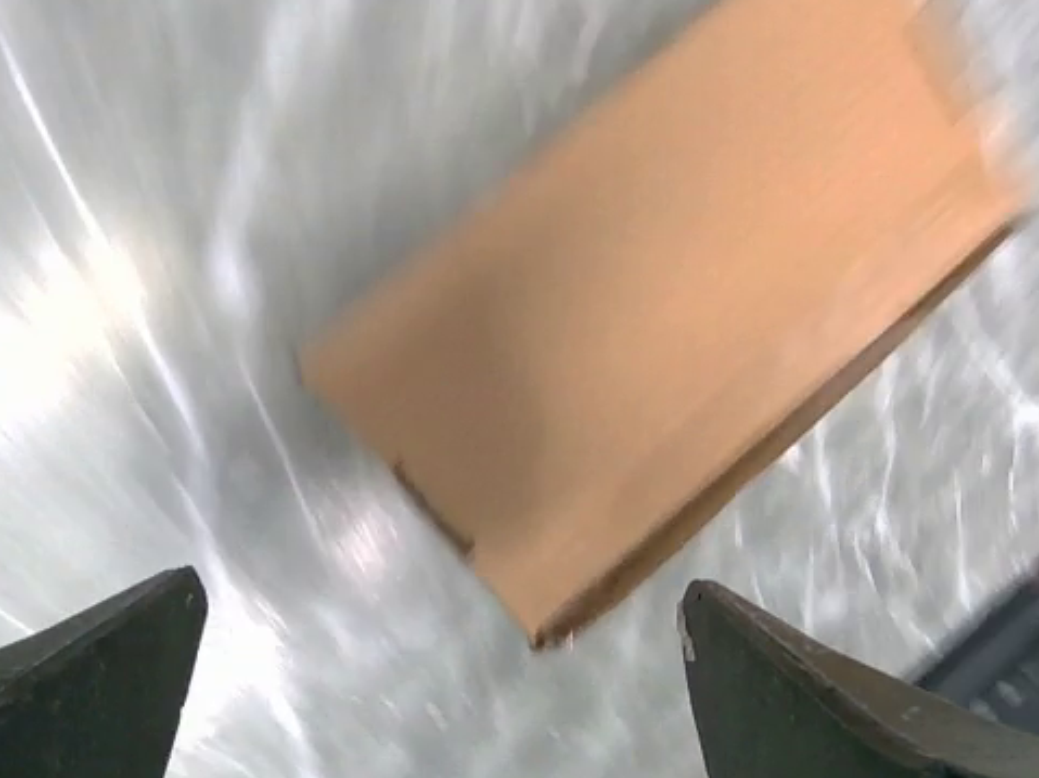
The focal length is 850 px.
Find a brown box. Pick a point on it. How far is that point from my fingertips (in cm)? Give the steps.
Where the fingertips would meet: at (438, 596), depth ≈ 14.9 cm
Brown box: at (627, 332), depth ≈ 20.9 cm
Ahead = object depth - fingertip depth = 20.9 - 14.9 = 6.0 cm
Right of the fingertips ≈ 4.4 cm
Down from the fingertips ≈ -5.8 cm
Straight-line distance = √(ahead² + right² + down²) = √(6.0² + 4.4² + (-5.8)²) = 9.4 cm
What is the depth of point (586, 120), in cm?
19.4
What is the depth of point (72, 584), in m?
0.240
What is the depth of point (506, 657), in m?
0.280
